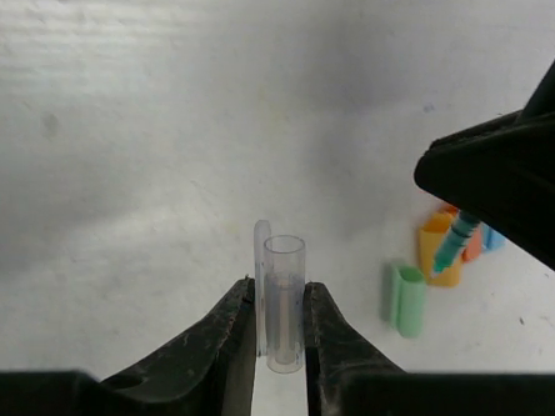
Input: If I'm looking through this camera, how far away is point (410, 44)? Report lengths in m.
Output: 0.257 m
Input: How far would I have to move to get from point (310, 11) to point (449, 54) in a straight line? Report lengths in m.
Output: 0.099 m
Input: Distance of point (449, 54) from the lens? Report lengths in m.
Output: 0.275 m
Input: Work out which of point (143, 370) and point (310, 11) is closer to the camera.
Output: Point (143, 370)
